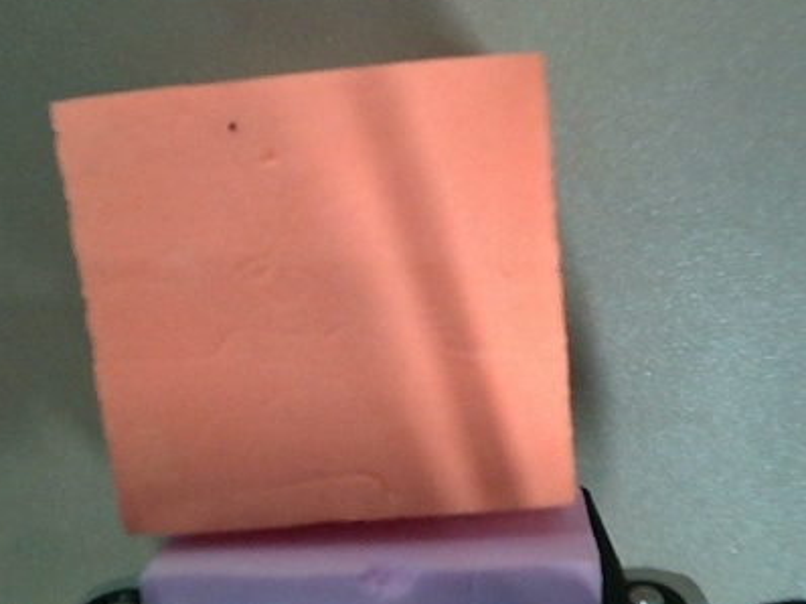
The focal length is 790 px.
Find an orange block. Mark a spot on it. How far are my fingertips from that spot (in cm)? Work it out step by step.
Where the fingertips would meet: at (406, 517), depth ≈ 16.4 cm
Orange block: at (316, 254), depth ≈ 10.0 cm
Ahead = object depth − fingertip depth = 10.0 − 16.4 = -6.4 cm
Right of the fingertips ≈ -0.7 cm
Down from the fingertips ≈ -5.7 cm
Straight-line distance = √(ahead² + right² + down²) = √((-6.4)² + (-0.7)² + (-5.7)²) = 8.6 cm
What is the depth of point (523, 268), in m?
0.099
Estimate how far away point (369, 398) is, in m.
0.101
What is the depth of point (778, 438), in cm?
16.6
